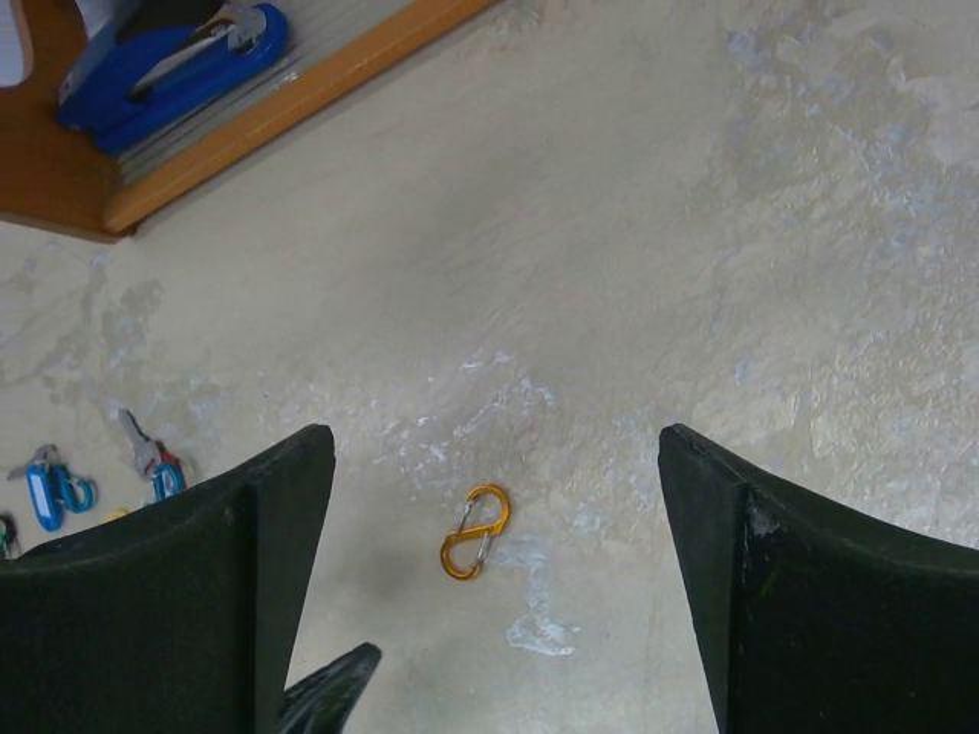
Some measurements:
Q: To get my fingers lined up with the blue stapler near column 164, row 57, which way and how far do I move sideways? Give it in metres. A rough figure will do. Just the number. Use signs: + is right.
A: -0.18
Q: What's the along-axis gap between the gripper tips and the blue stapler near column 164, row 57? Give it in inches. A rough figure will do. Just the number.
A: 10
